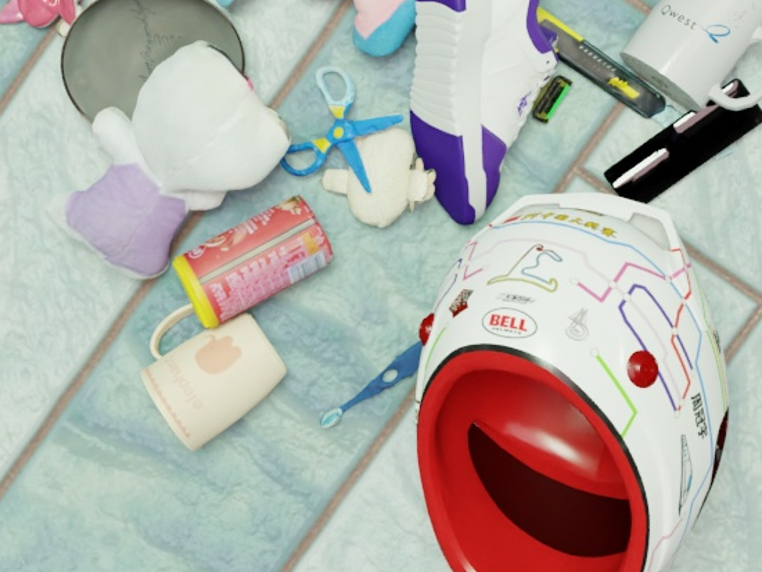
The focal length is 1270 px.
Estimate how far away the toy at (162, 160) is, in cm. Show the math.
Edge pixels: (80, 239), (251, 82)
Actual size across the line of sight ≈ 19.1 cm
Size in pixels = √((251 - 80)² + (239 - 82)²) = 232 px
Depth = focal length × actual size / size in pixels = 1270 × 19.1 / 232 = 104.6 cm
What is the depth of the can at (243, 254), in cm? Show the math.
Edge pixels: (187, 297), (320, 224)
Actual size across the line of sight ≈ 12.7 cm
Size in pixels = √((320 - 187)² + (297 - 224)²) = 152 px
Depth = focal length × actual size / size in pixels = 1270 × 12.7 / 152 = 106.1 cm
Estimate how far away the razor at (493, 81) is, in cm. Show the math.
Edge pixels: (414, 73), (554, 73)
Actual size across the line of sight ≈ 12.1 cm
Size in pixels = 554 - 414 = 140 px
Depth = focal length × actual size / size in pixels = 1270 × 12.1 / 140 = 109.8 cm
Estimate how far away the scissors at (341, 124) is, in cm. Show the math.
Edge pixels: (341, 69), (297, 177)
Actual size across the line of sight ≈ 9.9 cm
Size in pixels = √((341 - 297)² + (177 - 69)²) = 117 px
Depth = focal length × actual size / size in pixels = 1270 × 9.9 / 117 = 107.5 cm
